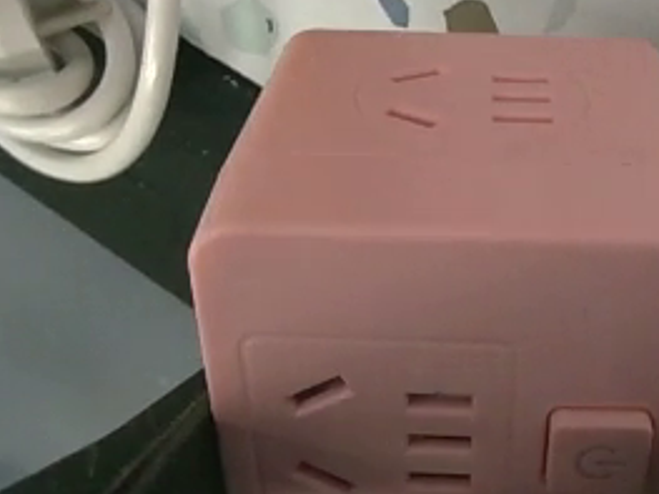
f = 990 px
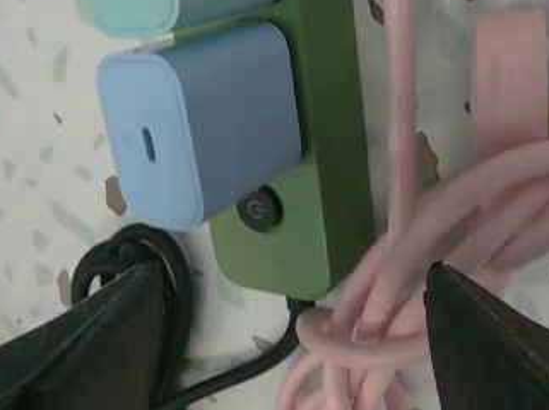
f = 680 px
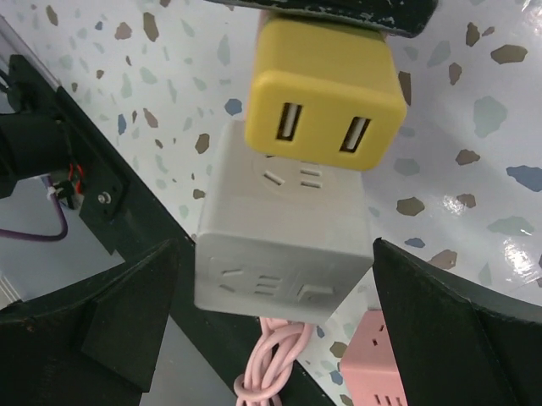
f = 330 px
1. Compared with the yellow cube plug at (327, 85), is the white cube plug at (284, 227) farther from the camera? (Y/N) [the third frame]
Y
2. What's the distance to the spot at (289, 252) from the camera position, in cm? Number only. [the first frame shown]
10.6
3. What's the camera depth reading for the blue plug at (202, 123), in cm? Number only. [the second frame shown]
14.8
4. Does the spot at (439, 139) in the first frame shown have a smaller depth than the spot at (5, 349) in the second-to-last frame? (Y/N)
N
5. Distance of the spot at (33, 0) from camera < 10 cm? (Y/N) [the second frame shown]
N
